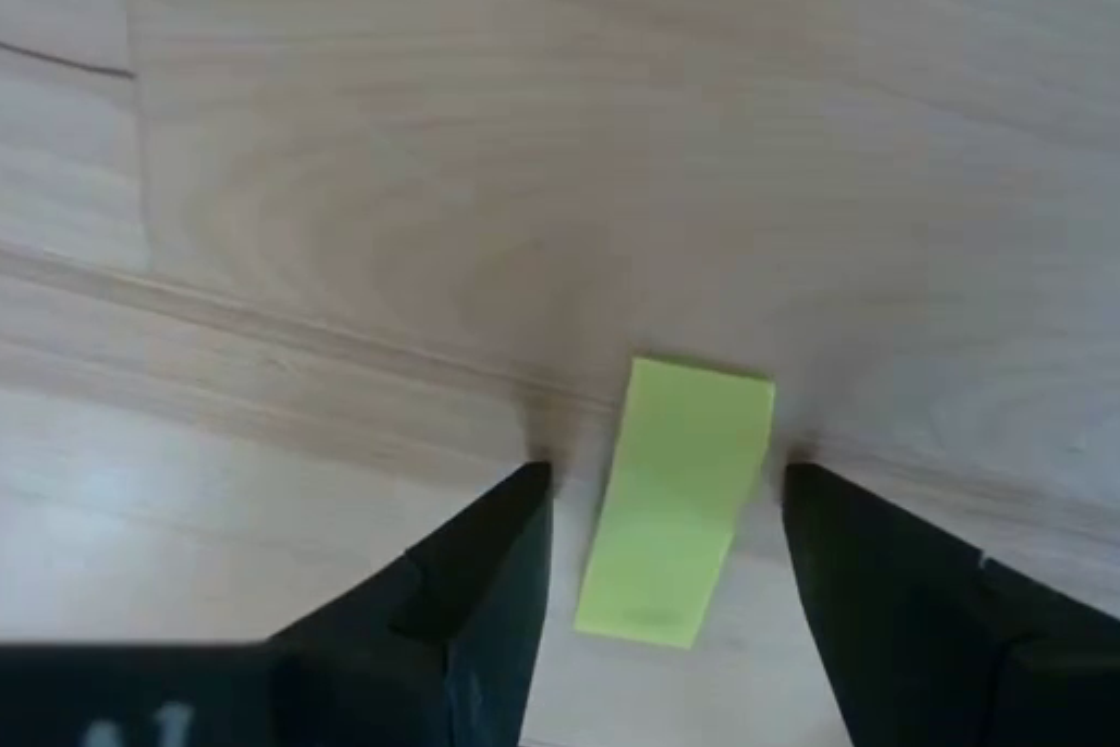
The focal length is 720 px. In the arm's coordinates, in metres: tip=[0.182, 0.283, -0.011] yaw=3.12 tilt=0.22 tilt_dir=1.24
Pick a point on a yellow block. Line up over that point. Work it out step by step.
Yellow block: pixel (674, 499)
Spot straight below the gripper: (675, 492)
Offset right in the image ~ 0.000 m
Offset up in the image ~ 0.001 m
Image right, in the arm's axes = (cos(yaw), sin(yaw)) = (cos(3.12), sin(3.12)) = (-1.000, 0.022)
Image up, in the arm's axes = (-sin(yaw), cos(yaw)) = (-0.022, -1.000)
Move = offset right * image right + offset up * image up = 0.000 * (-1.000, 0.022) + 0.001 * (-0.022, -1.000) = (0.000, -0.001) m
New position = tip + move = (0.182, 0.283) + (0.000, -0.001) = (0.182, 0.282) m
Distance to move = sqrt(0.000**2 + (-0.001)**2) = 0.001 m
Lined up before moving (within 0.02 m)? 0.001 < 0.02, so yes
